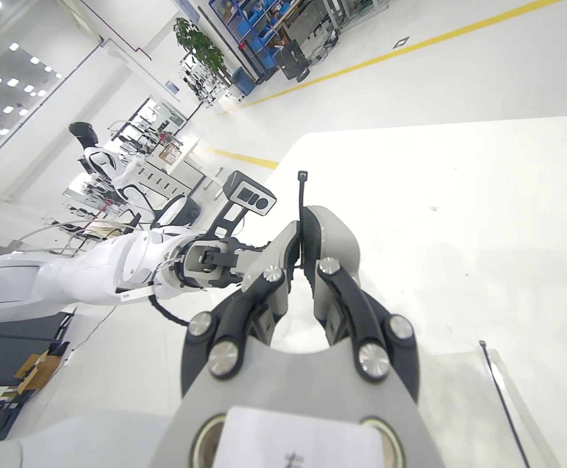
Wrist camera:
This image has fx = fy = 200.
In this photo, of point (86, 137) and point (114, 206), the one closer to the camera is point (86, 137).
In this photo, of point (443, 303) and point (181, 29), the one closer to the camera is point (443, 303).
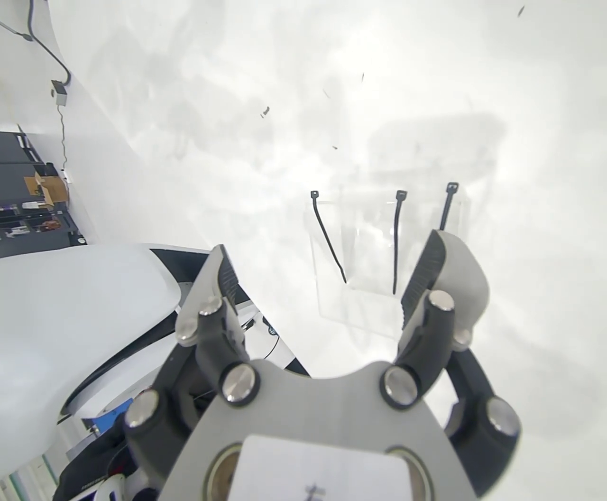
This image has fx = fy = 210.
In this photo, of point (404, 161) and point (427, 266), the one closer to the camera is point (427, 266).
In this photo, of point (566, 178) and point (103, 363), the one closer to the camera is point (566, 178).
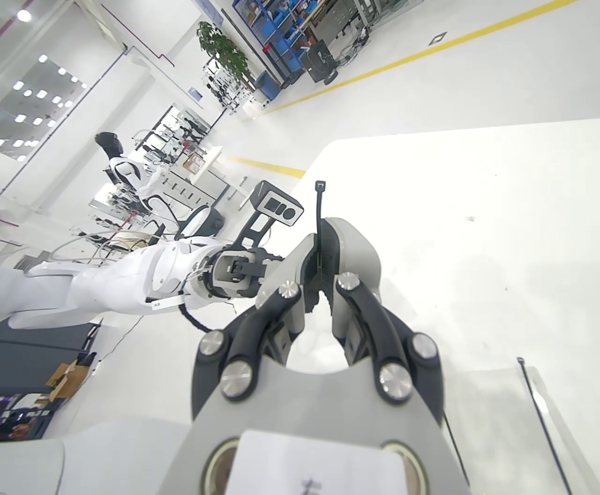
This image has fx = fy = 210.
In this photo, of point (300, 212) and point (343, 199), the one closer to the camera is point (300, 212).
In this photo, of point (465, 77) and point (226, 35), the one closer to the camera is point (465, 77).
